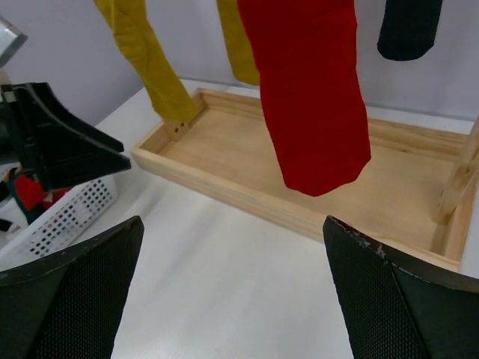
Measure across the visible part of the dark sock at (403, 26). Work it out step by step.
Actual size ≈ 7.2 cm
Endpoints: (382, 22), (435, 34)
Apparent size = √((435 − 382)² + (34 − 22)²) = 54 px
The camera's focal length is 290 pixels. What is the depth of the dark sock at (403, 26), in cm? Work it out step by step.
Distance from the camera = focal length × actual size ÷ apparent size = 290 × 7.2 ÷ 54 = 38.7 cm
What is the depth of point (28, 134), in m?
0.261
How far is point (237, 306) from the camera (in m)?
0.390
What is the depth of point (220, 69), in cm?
79.9
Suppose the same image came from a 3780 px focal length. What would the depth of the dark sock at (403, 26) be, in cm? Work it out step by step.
Distance from the camera = focal length × actual size ÷ apparent size = 3780 × 7.2 ÷ 54 = 504.0 cm
